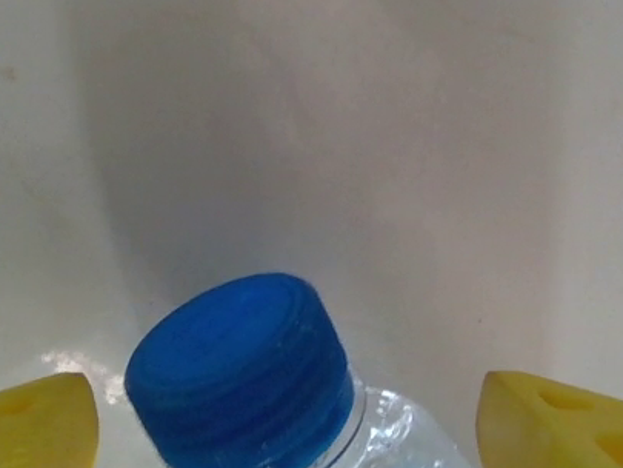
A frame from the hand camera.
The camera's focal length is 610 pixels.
In three-dimensional space, how far apart are the spot at pixel column 169, row 411 and the spot at pixel column 108, row 110? Report lengths in mm. -> approximately 52 mm
Tell me how far into the scene the spot at pixel column 506, row 331 sits, measured from the camera. Report lengths in mm. -> approximately 139 mm
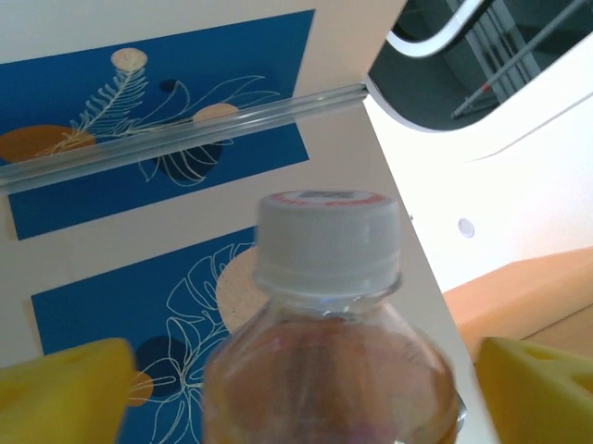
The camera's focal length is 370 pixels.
In three-dimensional space, how far apart are the spot at pixel column 439, row 342 and the spot at pixel column 361, row 110? Report lengths in mm. -> approximately 578 mm
Tell me how far into the scene the spot at pixel column 434, row 51 sits, measured from the camera. Report lengths in mm. -> approximately 2124 mm
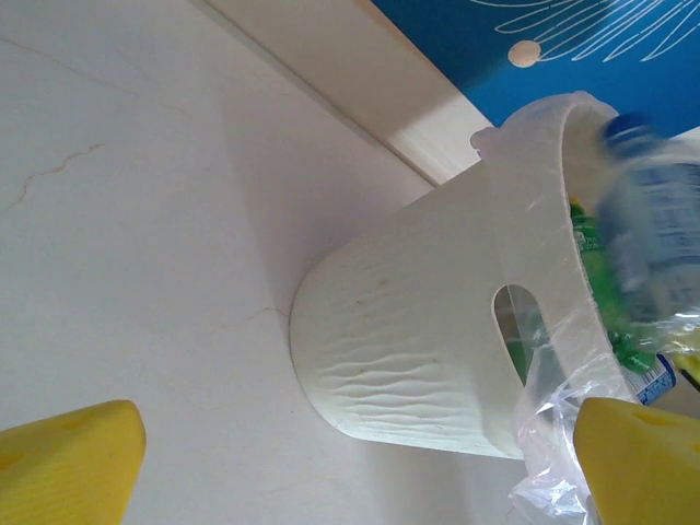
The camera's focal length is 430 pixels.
In three-dimensional space, how far apart are the spot at pixel column 171, row 98 and the spot at pixel column 214, row 485? Report lengths in mm. -> approximately 363 mm
Tell me how far into the scene the spot at pixel column 261, row 128 sits, measured from the camera. Report lengths in mm. -> approximately 496 mm
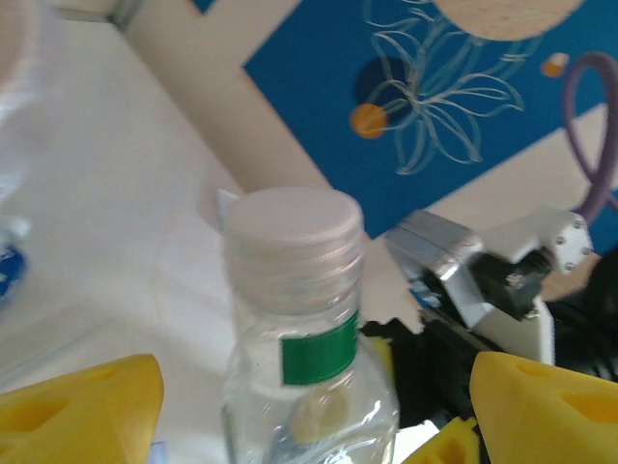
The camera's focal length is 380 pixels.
In three-dimensional space, how far apart are the spot at pixel column 532, row 385 and the spot at pixel column 306, row 101? Report lengths in mm. -> approximately 675 mm
Tell me how far into the scene the spot at pixel column 532, row 385 sits, measured from the camera. Report lengths in mm. -> approximately 72 mm
